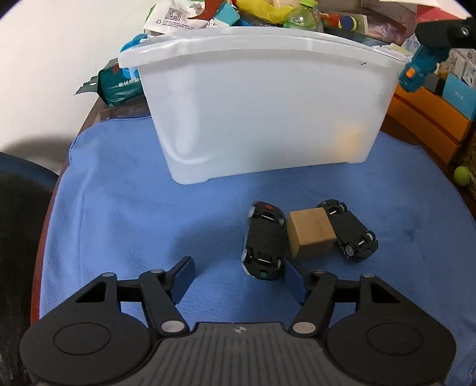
[INFO] object width the wooden cube: 35 mm
[INFO] depth order the blue cloth vs the translucent white bin - farther: The blue cloth
